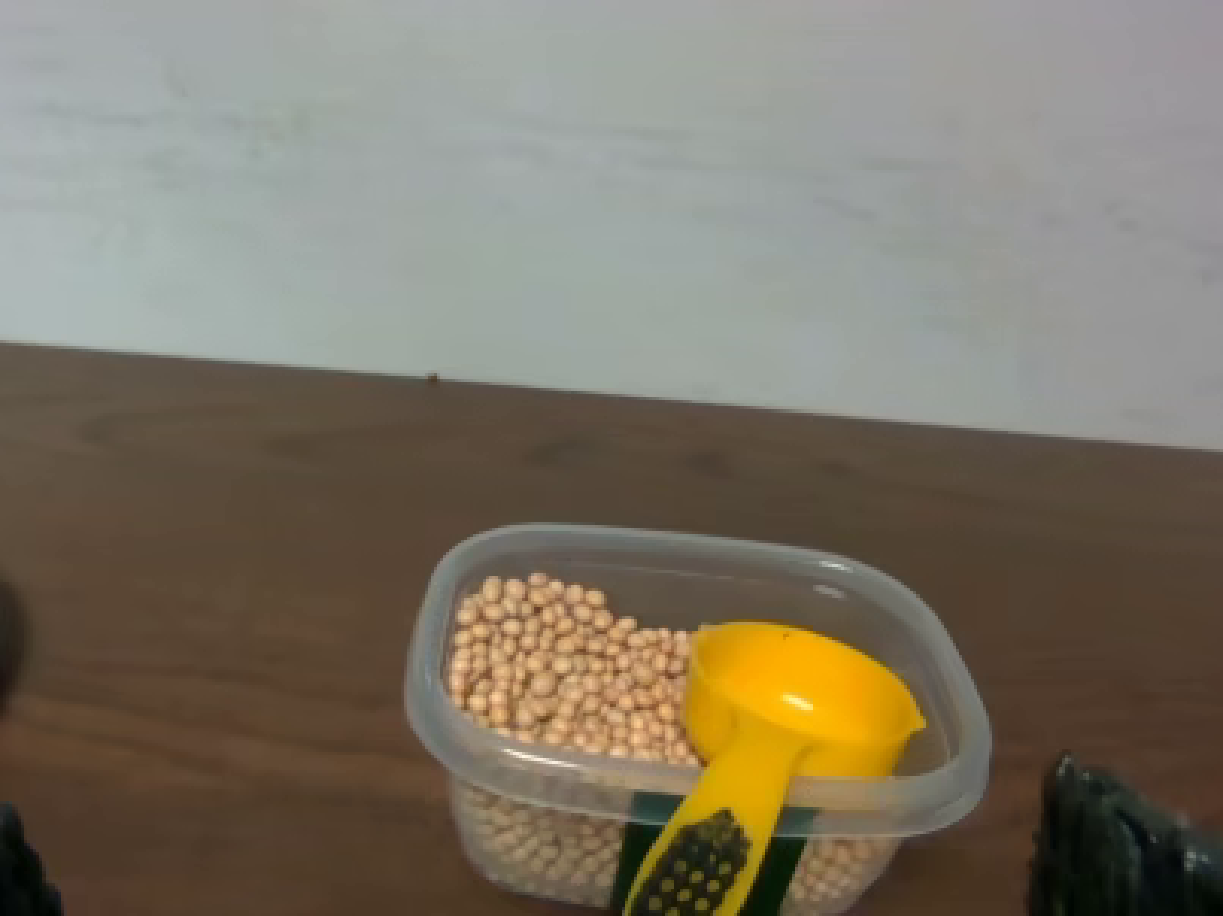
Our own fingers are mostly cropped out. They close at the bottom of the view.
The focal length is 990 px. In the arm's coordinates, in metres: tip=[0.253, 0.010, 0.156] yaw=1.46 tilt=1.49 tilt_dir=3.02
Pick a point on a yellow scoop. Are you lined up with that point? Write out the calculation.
Yellow scoop: at (796, 702)
Going straight down, the gripper lands: below the picture
Error right in the picture: about 0.090 m
Error up in the picture: about 0.161 m
Picture right, in the arm's axes = (cos(yaw), sin(yaw)) = (cos(1.46), sin(1.46)) = (0.111, 0.994)
Picture up, in the arm's axes = (-sin(yaw), cos(yaw)) = (-0.994, 0.111)
Move = error right * picture right + error up * picture up = 0.090 * (0.111, 0.994) + 0.161 * (-0.994, 0.111) = (-0.150, 0.107) m
New position = tip + move = (0.253, 0.010) + (-0.150, 0.107) = (0.103, 0.117) m
Distance to move = sqrt((-0.150)^2 + 0.107^2) = 0.184 m
Lined up (within 0.02 m)? 0.184 >= 0.02, so no
